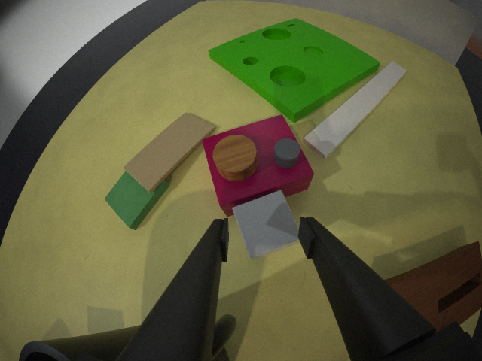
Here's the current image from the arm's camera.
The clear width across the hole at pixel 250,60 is 0.020 m.
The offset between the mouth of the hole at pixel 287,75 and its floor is 0.011 m.
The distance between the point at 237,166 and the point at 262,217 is 0.037 m.
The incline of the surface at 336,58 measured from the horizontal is 0°.
